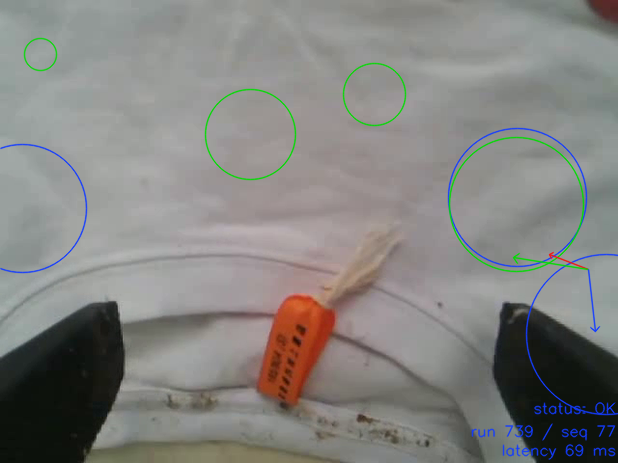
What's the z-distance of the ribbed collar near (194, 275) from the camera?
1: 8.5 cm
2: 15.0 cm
2
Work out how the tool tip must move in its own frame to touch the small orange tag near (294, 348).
0.5 cm to the left; 1.6 cm down; 1.7 cm forward
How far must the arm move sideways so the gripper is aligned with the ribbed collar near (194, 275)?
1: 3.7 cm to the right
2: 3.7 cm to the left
2
